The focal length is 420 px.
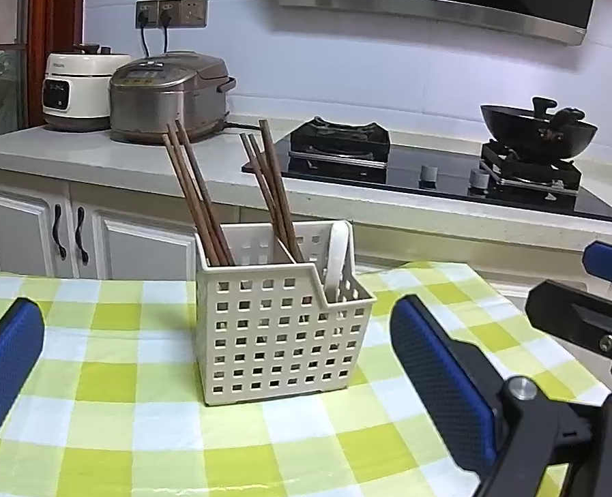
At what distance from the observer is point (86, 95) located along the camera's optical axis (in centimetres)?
96.4

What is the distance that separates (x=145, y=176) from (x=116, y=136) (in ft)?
1.22

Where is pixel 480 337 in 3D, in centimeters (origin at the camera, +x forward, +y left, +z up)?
(50.6, -22.8, -11.9)

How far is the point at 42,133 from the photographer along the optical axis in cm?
97.2

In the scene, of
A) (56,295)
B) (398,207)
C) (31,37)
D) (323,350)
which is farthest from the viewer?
(31,37)

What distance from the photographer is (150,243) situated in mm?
797

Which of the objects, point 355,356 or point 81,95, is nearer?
point 355,356

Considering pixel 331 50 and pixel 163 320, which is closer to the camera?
pixel 163 320

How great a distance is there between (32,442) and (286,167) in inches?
25.74

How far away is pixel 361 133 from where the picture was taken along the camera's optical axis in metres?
0.90

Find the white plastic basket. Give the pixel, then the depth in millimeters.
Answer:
(278, 339), 351 millimeters

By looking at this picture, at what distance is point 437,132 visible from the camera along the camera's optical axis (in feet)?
3.85

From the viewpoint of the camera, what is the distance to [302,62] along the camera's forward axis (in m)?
1.15

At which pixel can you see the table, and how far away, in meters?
[151, 479], 0.277 meters

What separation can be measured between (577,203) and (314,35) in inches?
33.31

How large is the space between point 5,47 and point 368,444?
149.2 centimetres

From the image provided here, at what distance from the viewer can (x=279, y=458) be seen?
32.0cm

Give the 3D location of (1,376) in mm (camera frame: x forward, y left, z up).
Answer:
(76, 67, -33)

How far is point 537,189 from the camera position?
0.82 m
